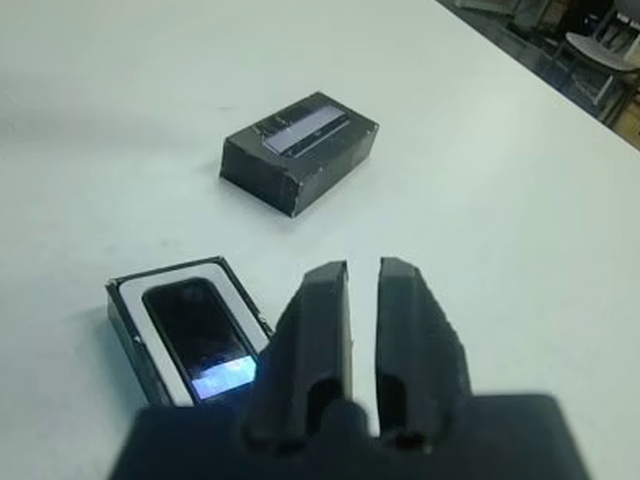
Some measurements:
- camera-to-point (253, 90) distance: 41 cm
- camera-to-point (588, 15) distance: 402 cm
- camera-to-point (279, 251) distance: 27 cm
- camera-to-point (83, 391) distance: 18 cm
